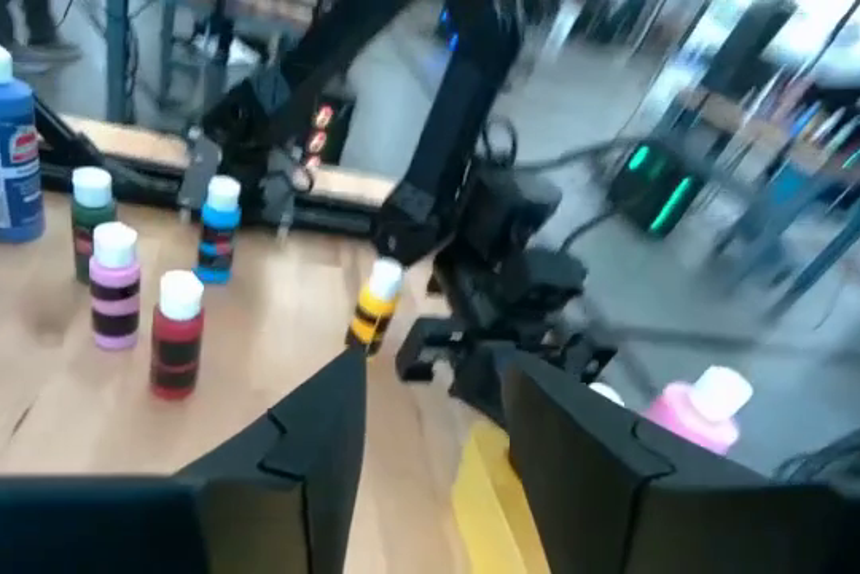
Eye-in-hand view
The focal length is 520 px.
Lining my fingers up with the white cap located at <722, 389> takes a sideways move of 18.5 centimeters right.
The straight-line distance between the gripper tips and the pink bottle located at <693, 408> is 27.6 centimeters.
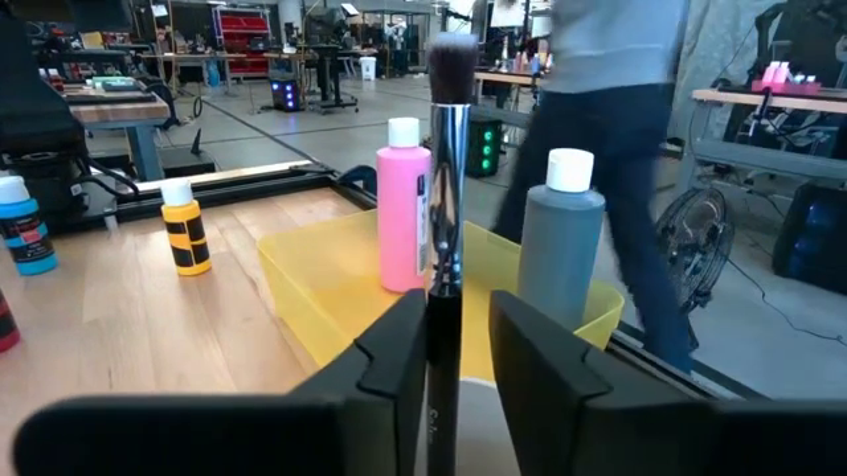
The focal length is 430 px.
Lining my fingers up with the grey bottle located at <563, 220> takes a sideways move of 6.1 centimeters right.
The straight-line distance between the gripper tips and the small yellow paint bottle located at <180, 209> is 40.2 centimeters.
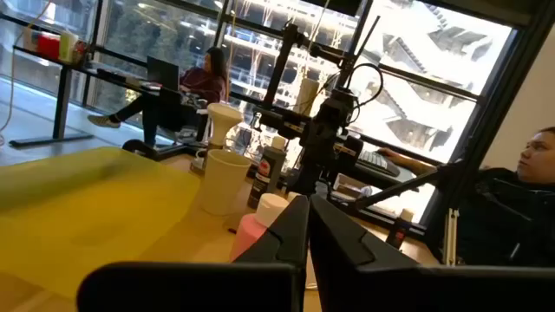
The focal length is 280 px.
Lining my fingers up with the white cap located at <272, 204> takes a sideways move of 1.7 centimeters left.
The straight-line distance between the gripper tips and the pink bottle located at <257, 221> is 15.2 centimeters.
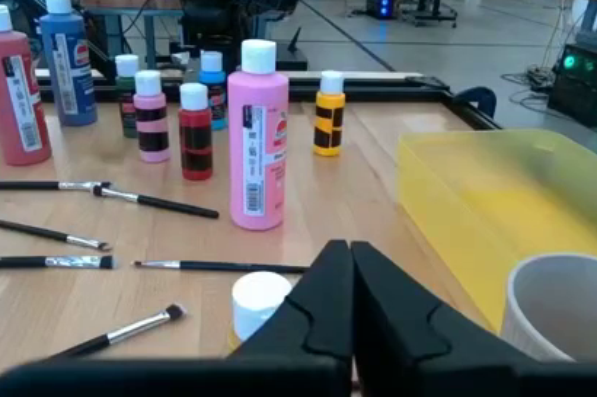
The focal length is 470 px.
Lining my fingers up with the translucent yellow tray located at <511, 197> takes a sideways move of 20.8 centimeters right.
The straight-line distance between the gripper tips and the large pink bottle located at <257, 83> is 28.0 centimeters.
